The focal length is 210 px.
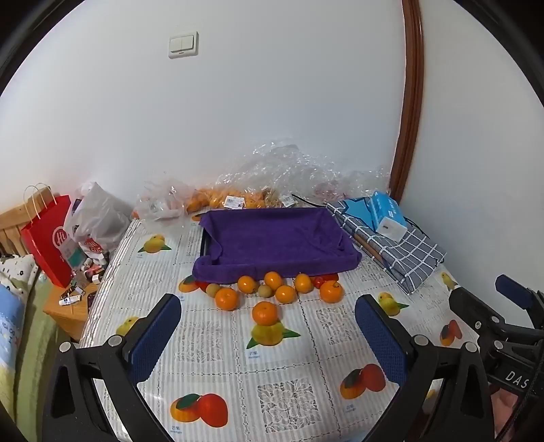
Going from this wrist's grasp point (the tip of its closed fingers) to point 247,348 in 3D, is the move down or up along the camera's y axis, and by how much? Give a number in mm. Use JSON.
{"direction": "down", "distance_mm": 136}

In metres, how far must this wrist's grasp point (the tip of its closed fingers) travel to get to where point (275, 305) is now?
0.243

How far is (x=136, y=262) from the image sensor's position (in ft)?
1.342

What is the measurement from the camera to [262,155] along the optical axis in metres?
0.621

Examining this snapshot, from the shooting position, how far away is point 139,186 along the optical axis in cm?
61.1

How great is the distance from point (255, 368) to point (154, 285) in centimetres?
25.2

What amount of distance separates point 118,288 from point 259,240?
342 mm

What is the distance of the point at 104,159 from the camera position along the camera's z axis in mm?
523

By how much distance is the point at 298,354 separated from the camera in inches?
11.02

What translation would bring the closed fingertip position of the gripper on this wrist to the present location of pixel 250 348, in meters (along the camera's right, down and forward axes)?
(-0.025, 0.136, 0.155)

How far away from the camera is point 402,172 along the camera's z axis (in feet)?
2.220

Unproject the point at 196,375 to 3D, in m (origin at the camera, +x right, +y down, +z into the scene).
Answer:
(-0.102, 0.201, 0.239)

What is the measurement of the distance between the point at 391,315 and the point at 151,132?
0.786 metres

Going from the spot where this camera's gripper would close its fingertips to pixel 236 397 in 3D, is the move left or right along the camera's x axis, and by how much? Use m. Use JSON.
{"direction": "left", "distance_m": 0.042}

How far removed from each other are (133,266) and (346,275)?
18.59 inches

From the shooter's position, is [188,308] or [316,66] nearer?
[188,308]

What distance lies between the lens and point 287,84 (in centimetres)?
50.7

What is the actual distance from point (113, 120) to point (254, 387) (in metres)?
0.787

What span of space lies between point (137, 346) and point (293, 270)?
1.158 ft

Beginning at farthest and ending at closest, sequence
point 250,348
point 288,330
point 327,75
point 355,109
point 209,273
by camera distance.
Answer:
point 355,109 → point 327,75 → point 209,273 → point 288,330 → point 250,348

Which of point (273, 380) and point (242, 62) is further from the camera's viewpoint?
point (242, 62)

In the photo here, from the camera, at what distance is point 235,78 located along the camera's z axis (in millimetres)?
476

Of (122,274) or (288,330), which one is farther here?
(122,274)

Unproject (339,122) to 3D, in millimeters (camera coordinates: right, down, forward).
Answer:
(242, -380, 596)

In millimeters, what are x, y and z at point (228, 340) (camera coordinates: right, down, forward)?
(-60, 163, 293)

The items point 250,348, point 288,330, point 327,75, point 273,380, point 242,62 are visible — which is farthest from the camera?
point 327,75

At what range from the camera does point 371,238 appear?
449 millimetres
